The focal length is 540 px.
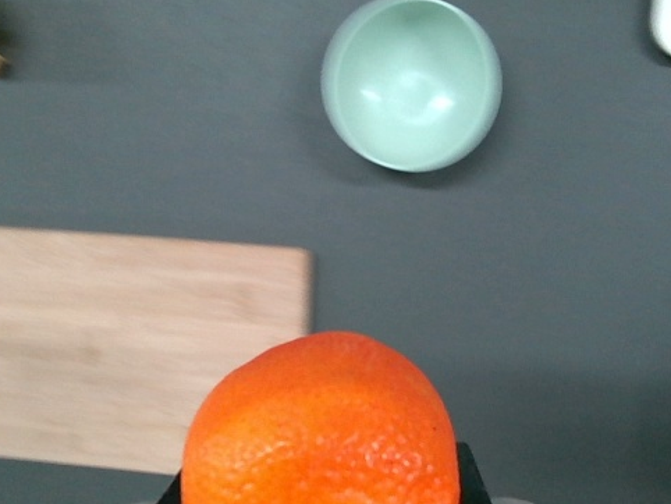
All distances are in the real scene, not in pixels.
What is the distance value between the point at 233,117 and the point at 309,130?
7.3 centimetres

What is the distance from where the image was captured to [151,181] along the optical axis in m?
0.531

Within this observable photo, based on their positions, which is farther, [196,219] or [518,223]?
[196,219]

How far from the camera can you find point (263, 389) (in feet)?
0.390

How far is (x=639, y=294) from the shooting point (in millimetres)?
483

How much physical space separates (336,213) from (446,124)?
12.8cm

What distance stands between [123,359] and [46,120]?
0.791 feet

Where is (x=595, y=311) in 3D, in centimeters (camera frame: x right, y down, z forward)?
(24.4, 5.5, 49.0)

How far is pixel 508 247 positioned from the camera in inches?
19.46

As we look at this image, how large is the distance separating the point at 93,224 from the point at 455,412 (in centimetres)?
40.0

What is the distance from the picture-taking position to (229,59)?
0.510m

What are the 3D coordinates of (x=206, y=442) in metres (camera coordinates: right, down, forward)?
(-0.028, 0.041, 0.115)

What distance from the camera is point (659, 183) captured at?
47.2 cm

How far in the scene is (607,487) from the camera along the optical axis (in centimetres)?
50.4

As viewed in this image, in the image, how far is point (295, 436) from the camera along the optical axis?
0.109 meters

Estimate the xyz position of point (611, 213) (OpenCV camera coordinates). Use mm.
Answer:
(252, -35, 480)

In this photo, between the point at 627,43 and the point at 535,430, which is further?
the point at 535,430

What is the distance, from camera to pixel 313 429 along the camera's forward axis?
0.110 m

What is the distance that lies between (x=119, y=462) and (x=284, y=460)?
525 mm

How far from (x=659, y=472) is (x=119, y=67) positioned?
0.648 metres
